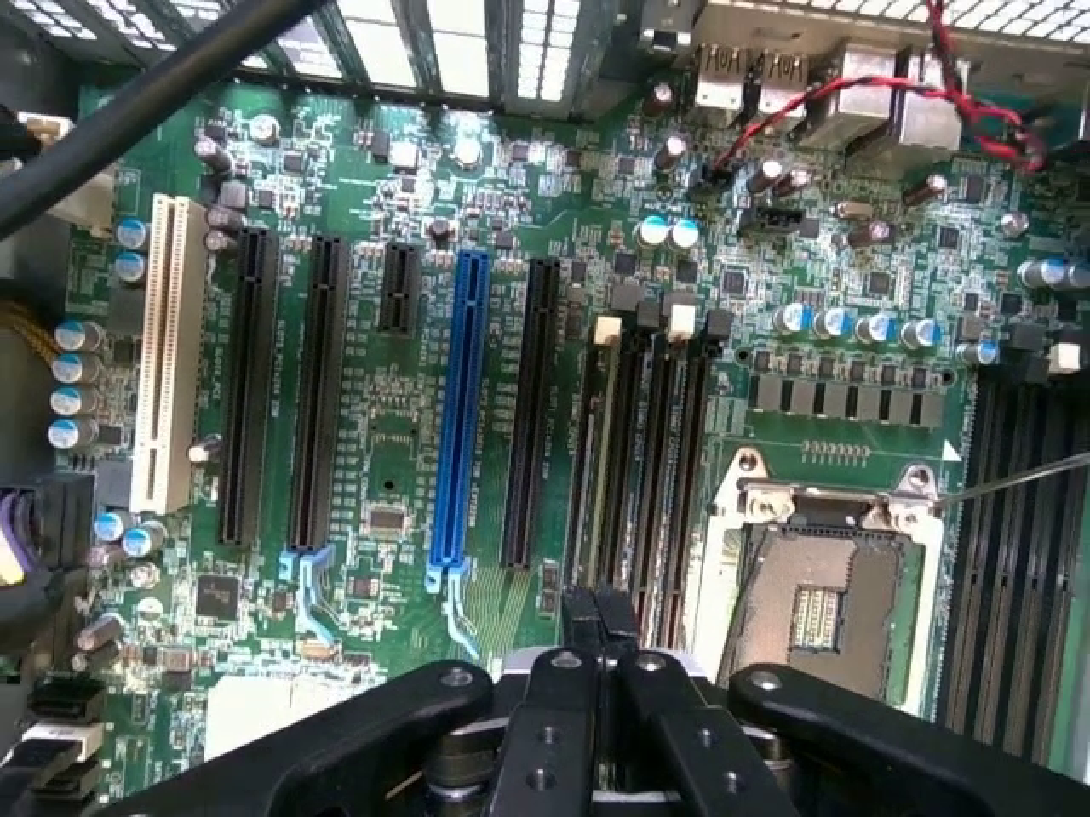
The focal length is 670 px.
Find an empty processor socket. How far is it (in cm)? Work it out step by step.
Location: (818, 588)
Opposite edges: (743, 591), (889, 617)
Size in pixels = sqrt((889 - 743)^2 + (617 - 591)^2) = 148 px
Physical size ≈ 4.9 cm
Depth = focal length * physical size / size in pixels = 670 * 4.9 / 148 = 22.2 cm
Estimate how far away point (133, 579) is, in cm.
19.3
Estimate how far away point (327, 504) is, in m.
0.20
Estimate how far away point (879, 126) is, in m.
0.18
